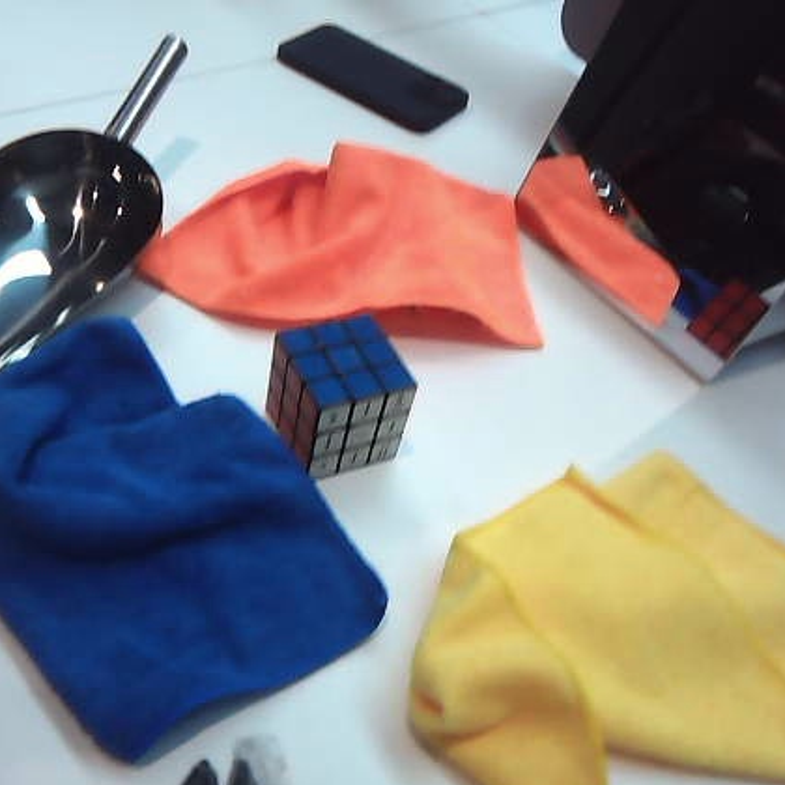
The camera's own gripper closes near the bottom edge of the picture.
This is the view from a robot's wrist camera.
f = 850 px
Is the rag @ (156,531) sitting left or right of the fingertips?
left
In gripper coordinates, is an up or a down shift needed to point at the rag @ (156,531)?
down
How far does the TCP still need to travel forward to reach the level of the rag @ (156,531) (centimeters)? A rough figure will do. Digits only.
25
